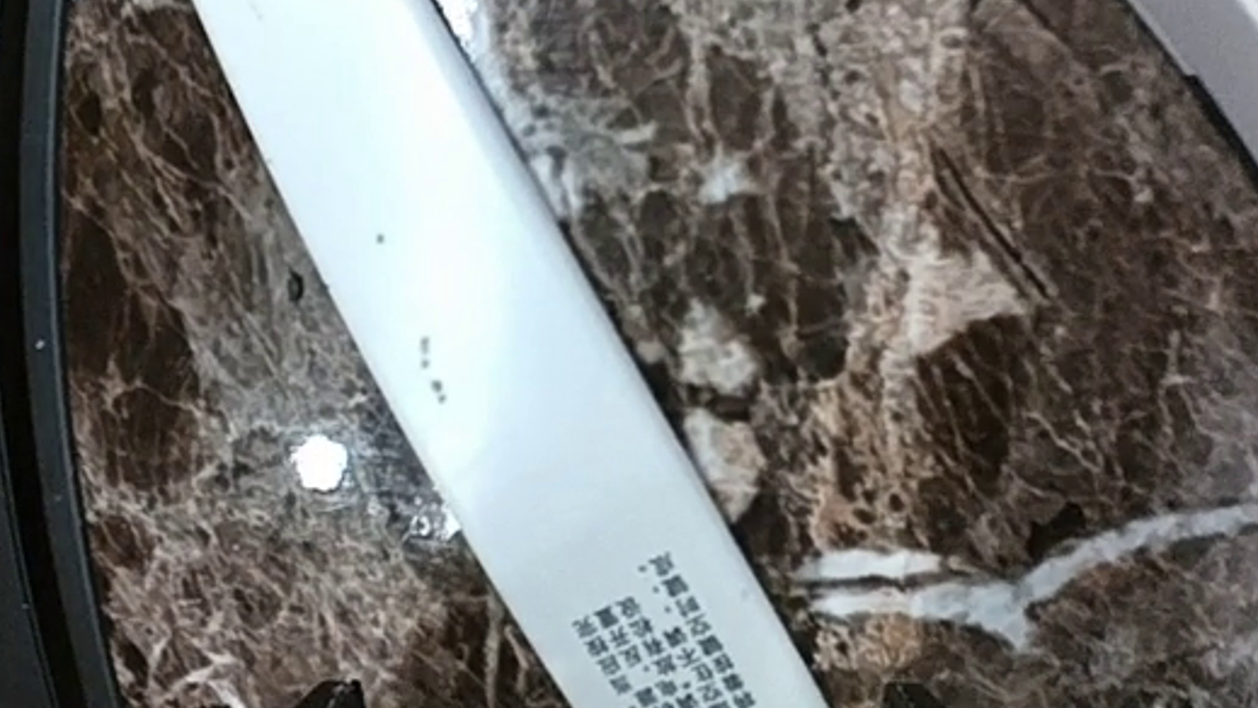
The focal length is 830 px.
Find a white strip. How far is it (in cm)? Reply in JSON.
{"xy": [527, 410], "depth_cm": 9.5}
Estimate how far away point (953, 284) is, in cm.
9.1
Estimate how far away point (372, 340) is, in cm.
9.8
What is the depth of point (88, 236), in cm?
10.6
